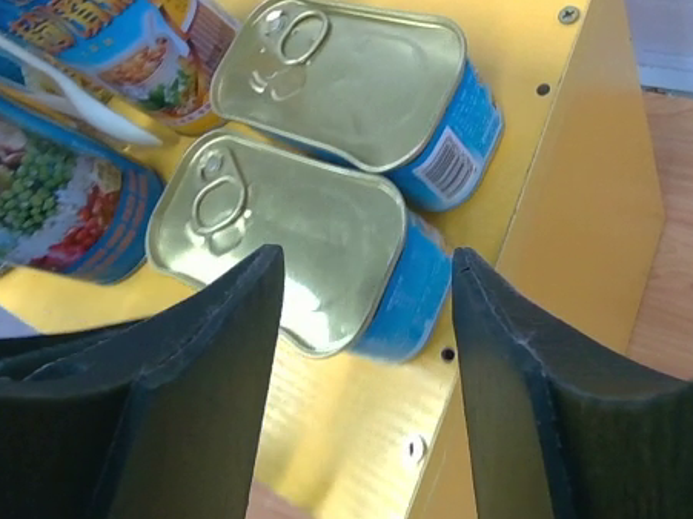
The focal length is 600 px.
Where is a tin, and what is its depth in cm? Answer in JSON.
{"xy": [377, 91], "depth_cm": 19.5}
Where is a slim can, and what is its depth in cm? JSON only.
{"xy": [8, 188], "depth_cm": 21.7}
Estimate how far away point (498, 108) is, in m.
0.220
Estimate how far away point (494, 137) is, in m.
0.213
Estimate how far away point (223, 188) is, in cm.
20.9
